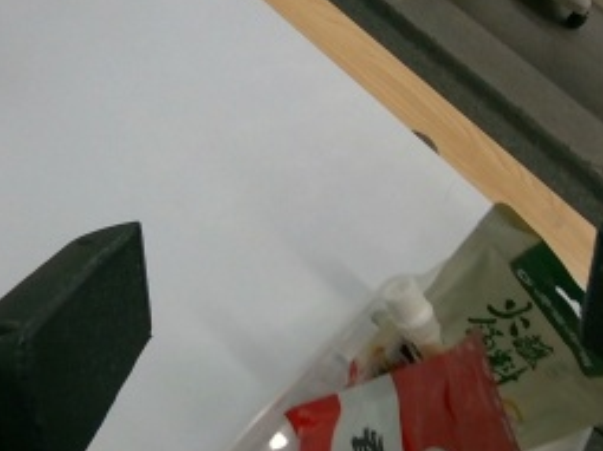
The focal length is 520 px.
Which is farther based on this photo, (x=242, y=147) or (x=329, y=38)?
(x=329, y=38)

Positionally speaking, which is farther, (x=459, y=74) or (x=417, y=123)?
(x=459, y=74)

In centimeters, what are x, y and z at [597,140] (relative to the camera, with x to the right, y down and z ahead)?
(86.6, -24.9, 146.0)

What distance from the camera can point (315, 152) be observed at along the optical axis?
455mm

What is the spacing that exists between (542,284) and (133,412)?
0.839 ft

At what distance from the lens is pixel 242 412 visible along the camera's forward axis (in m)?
0.34

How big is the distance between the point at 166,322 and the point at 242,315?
0.05m

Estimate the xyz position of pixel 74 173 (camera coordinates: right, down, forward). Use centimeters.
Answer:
(-17.2, -4.0, 39.5)

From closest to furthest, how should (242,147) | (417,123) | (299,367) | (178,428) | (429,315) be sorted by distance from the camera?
1. (429,315)
2. (178,428)
3. (299,367)
4. (242,147)
5. (417,123)

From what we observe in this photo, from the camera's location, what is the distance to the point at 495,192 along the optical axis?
50.5cm

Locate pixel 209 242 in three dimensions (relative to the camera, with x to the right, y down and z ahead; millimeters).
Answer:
(-69, 12, 393)

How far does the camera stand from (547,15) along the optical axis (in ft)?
5.57

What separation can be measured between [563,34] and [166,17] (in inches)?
63.48

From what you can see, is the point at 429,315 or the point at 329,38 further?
the point at 329,38

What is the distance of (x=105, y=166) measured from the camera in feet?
1.32

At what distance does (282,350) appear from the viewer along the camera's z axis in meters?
0.37

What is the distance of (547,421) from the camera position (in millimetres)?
305

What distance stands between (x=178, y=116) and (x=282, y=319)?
0.20 meters

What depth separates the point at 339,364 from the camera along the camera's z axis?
0.37m

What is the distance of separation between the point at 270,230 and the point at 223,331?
8.9 cm

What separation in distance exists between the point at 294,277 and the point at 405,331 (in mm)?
174

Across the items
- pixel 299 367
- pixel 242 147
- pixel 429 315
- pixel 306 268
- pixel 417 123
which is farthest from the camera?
pixel 417 123

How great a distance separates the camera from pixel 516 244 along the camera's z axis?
271 mm
